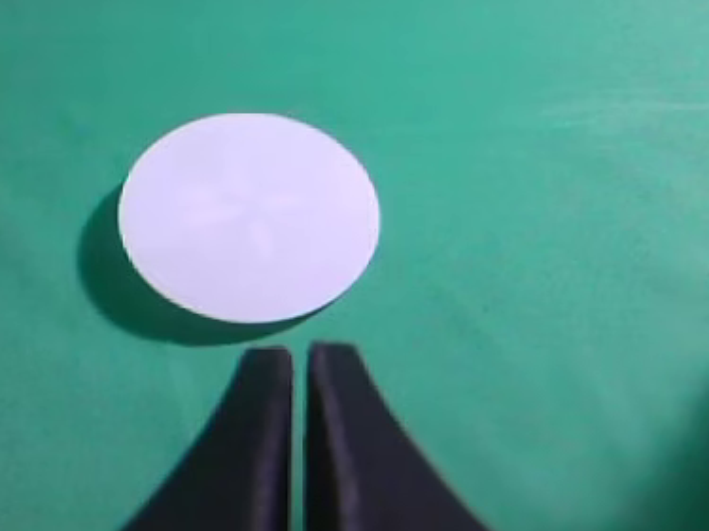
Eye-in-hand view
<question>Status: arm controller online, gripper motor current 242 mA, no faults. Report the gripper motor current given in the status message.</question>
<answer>The gripper motor current is 242 mA.</answer>
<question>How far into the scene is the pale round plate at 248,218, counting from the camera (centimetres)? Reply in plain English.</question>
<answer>42.0 cm or so.</answer>
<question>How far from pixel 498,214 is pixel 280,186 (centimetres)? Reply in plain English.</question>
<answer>About 10.0 cm apart.</answer>
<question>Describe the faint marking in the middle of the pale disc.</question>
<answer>faint whitish petal-like streaks</answer>
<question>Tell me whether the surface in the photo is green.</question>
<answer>yes, it's green</answer>
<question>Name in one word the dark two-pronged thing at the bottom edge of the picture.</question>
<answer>gripper</answer>
